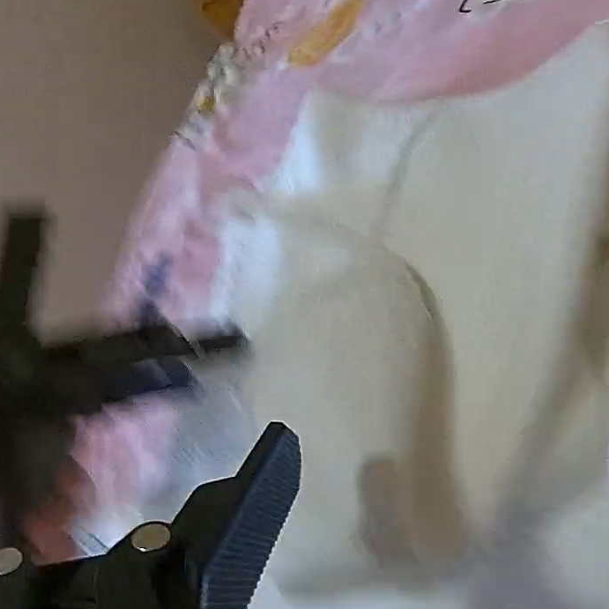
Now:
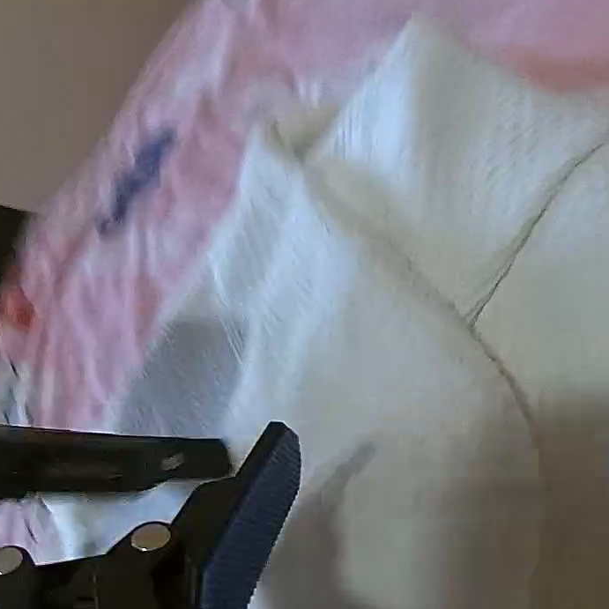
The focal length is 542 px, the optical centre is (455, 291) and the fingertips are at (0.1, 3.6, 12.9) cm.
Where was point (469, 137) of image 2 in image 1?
[356, 145]
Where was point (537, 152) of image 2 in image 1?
[396, 136]
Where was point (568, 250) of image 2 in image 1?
[421, 186]
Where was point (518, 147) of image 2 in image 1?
[385, 138]
